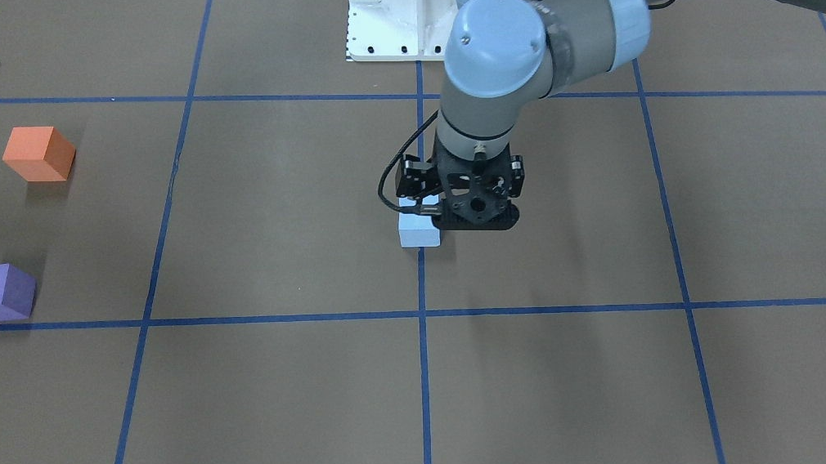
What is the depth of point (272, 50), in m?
1.021
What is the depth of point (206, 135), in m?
0.936
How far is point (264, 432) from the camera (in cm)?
75.7
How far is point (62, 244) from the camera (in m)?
0.850
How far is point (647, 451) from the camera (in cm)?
77.1
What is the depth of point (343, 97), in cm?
98.9
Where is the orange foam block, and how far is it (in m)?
(37, 153), 0.842 m
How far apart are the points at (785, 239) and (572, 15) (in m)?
0.647
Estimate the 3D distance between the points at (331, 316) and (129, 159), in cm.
43.8
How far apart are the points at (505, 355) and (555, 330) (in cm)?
8.7
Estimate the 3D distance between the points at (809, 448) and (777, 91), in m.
0.630
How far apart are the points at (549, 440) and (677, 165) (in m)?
0.513
